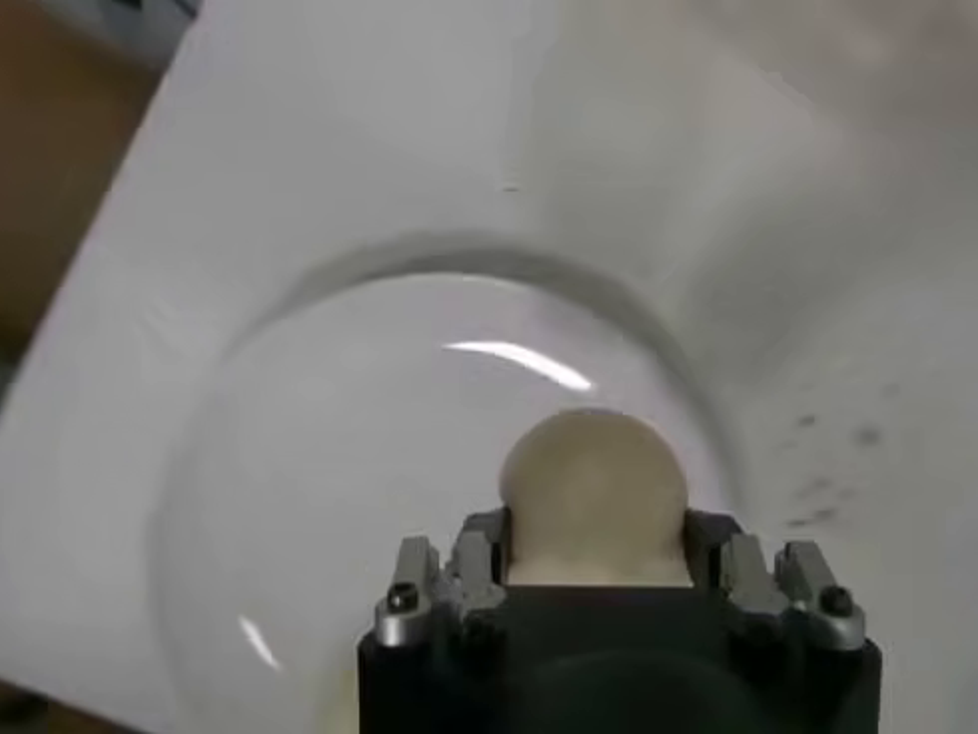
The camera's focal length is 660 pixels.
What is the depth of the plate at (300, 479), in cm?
37.9
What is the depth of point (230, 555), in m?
0.375
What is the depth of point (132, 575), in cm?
37.0
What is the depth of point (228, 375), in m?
0.360
